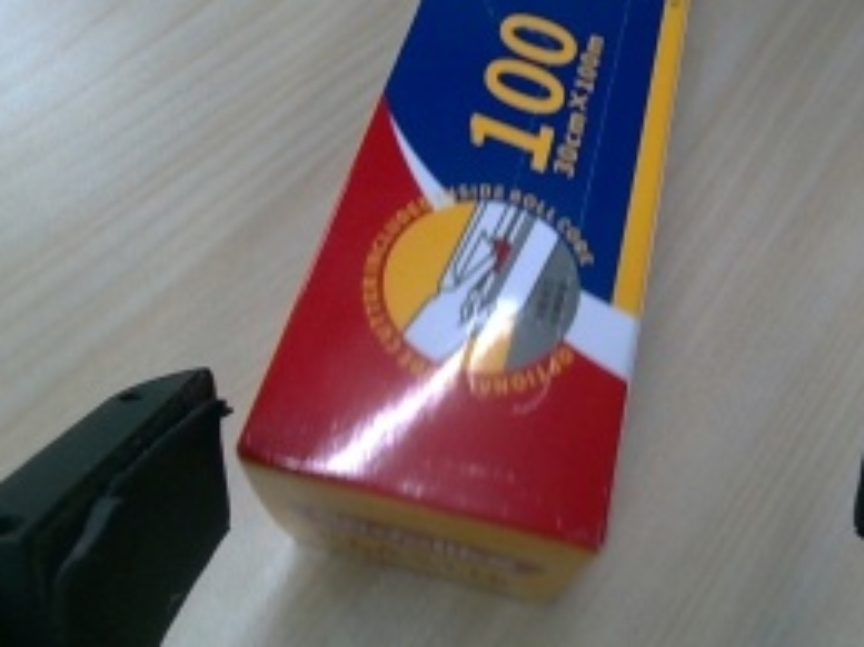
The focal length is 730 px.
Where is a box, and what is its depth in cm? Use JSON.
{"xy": [428, 441], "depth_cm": 10.3}
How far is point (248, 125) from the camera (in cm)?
19.0
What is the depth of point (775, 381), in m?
0.172
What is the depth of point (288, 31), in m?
0.205
